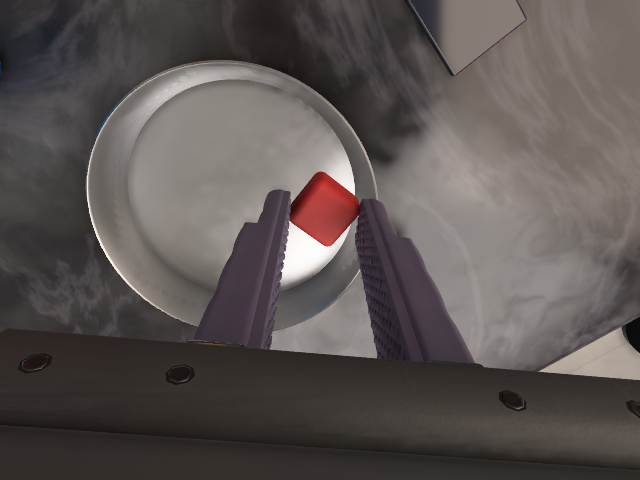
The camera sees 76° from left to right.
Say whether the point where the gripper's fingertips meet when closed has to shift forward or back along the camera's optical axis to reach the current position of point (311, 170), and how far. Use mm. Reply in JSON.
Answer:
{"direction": "forward", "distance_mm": 133}

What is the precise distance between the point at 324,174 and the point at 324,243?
0.113 ft

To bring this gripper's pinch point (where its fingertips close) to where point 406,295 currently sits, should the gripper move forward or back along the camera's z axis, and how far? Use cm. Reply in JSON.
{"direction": "back", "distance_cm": 8.6}

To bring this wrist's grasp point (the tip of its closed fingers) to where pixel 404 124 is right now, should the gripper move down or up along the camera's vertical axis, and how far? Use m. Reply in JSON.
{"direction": "up", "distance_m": 0.081}

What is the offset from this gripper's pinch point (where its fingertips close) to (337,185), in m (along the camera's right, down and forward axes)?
(0.007, -0.015, -0.004)

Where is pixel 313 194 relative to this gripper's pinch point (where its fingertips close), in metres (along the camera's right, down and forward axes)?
(-0.005, -0.010, -0.012)

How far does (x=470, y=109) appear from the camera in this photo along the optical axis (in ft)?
1.073

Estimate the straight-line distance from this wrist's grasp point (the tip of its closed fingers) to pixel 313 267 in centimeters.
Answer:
17.5

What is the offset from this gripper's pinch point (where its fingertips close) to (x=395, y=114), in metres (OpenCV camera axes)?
(0.058, -0.088, 0.120)

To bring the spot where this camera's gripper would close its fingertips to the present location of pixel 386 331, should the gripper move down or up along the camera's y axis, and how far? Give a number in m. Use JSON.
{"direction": "down", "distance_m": 0.039}

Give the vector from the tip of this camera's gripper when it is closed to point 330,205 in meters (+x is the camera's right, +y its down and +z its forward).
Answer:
(0.003, -0.005, -0.010)

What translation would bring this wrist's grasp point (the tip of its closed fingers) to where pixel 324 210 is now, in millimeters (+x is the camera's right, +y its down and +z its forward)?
(0, -3, -9)

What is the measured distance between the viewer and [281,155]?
0.335 metres

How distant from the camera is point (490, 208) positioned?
1.189ft

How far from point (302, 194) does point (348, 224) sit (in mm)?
27

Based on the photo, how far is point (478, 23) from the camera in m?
0.295

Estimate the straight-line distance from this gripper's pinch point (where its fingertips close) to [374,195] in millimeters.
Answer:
110

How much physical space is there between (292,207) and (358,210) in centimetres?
3.3

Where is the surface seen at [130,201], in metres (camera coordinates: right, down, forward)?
(-0.161, -0.033, 0.349)

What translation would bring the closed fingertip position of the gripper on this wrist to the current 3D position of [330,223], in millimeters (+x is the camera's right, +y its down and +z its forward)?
(3, 4, -6)
